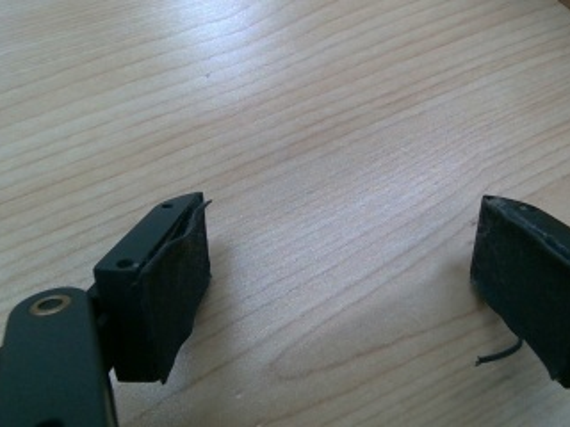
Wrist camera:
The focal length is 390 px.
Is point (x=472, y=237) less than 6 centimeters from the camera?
no
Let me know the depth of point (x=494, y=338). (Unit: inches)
3.8 inches, roughly.
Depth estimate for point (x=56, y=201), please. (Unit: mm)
Depth: 121 millimeters.
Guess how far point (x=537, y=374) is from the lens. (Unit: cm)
Close to 9.2 centimeters.
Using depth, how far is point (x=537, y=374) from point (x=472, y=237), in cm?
The distance is about 3.8 centimeters.
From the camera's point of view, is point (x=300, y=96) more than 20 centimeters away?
no
